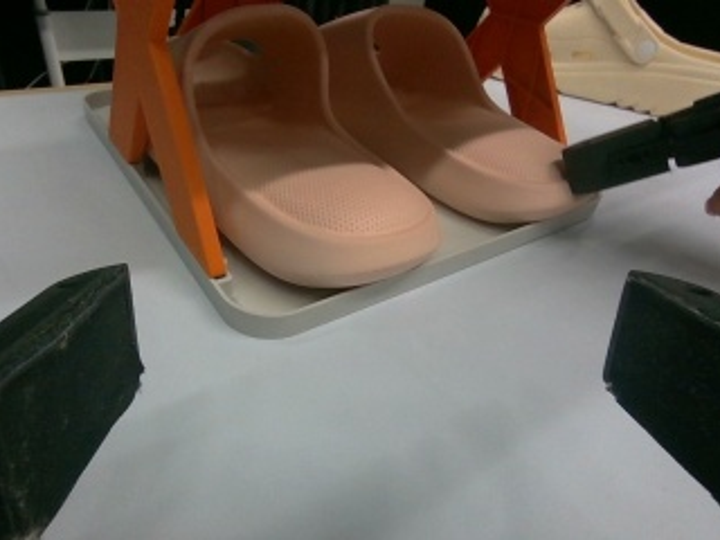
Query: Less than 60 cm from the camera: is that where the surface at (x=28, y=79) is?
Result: No.
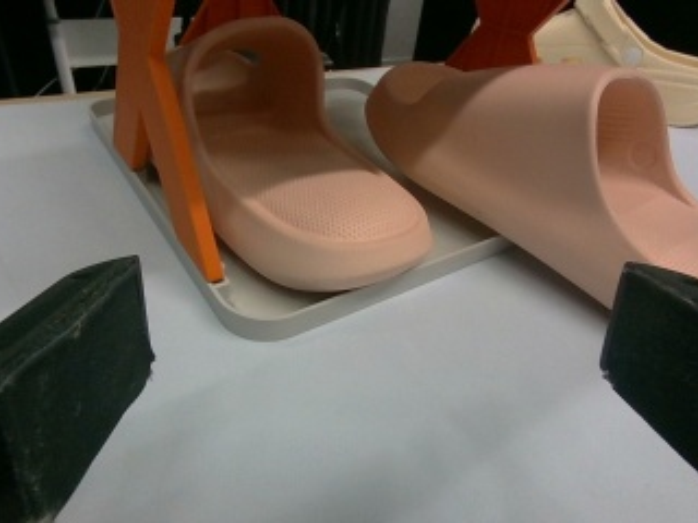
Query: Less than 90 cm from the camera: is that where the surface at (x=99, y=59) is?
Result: No.
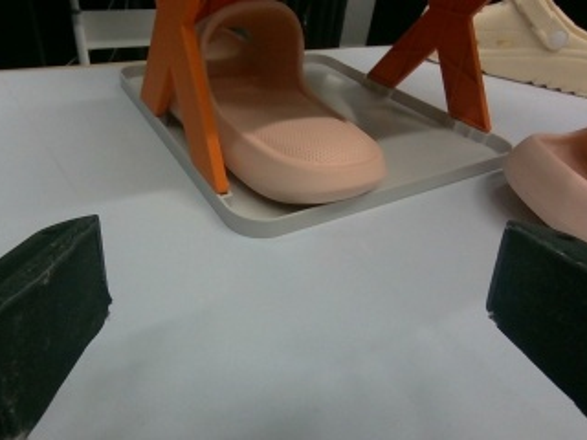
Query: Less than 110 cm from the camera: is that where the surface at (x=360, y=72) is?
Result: Yes.
